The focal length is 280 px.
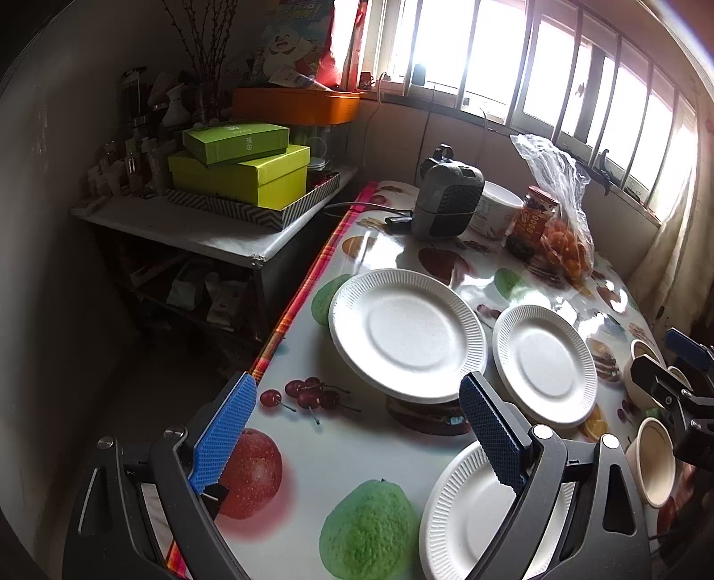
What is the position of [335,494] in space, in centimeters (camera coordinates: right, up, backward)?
(-1.5, -14.8, -17.1)

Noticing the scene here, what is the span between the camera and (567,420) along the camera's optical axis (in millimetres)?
209

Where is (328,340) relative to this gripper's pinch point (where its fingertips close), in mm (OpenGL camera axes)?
(-26, -6, -143)

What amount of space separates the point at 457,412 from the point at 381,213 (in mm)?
373

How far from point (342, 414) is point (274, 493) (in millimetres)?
90

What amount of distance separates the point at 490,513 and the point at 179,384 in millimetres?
977

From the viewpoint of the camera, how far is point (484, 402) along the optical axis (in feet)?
0.288

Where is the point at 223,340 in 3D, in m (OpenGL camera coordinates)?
(-0.396, -0.123, -0.753)

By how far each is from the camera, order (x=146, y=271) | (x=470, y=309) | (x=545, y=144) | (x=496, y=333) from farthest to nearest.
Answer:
(x=146, y=271), (x=545, y=144), (x=470, y=309), (x=496, y=333)

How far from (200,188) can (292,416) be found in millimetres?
448

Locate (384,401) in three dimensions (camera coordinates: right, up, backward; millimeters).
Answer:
(27, -92, -235)

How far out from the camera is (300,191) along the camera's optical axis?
0.497 m

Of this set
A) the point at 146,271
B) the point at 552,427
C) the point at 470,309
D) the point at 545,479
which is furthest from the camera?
the point at 146,271

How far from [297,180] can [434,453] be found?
1.574 ft

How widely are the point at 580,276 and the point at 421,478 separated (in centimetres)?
52.0

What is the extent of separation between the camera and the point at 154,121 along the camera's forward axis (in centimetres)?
50.7

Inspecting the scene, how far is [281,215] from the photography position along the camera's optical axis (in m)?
0.402

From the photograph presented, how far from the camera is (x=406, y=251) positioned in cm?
40.9

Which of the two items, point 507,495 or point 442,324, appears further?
point 442,324

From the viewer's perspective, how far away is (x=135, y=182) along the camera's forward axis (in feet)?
1.598

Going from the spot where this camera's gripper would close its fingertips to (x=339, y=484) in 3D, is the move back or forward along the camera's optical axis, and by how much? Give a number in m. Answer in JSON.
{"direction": "forward", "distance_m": 0.046}

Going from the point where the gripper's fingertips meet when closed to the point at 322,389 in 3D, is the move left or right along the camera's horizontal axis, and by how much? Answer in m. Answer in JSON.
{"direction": "left", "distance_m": 0.029}

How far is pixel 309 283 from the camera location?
33.4 cm

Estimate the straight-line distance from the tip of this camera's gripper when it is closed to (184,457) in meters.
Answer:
0.088

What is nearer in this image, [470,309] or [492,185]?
[470,309]

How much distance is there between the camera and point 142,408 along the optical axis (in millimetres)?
689

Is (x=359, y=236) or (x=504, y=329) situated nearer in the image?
(x=504, y=329)
